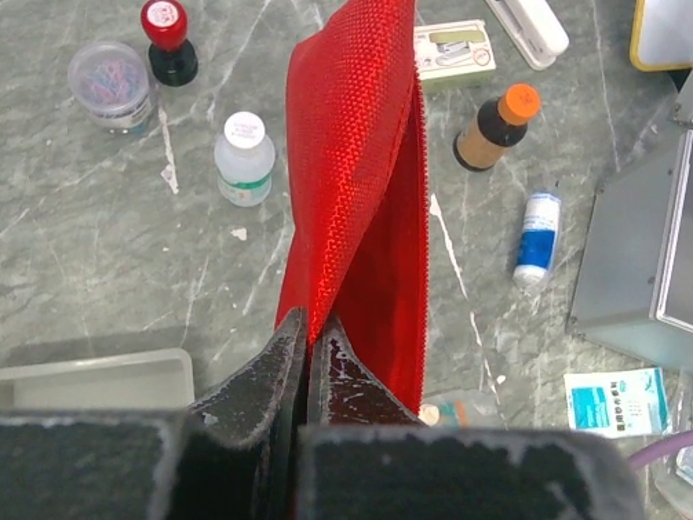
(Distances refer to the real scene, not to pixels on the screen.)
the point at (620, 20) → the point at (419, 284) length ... 57.7cm
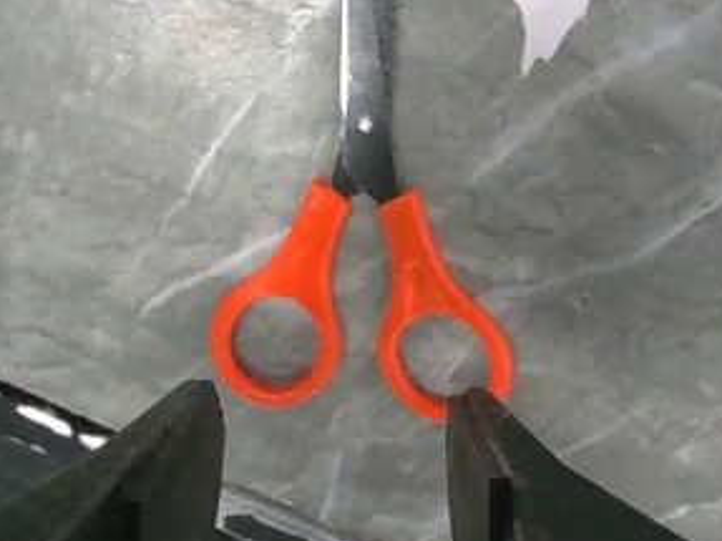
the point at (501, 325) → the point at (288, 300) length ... 3.8cm
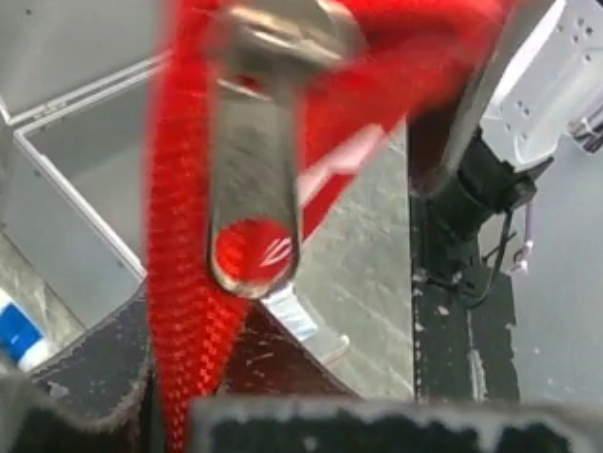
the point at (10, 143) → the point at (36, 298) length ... 13.3cm
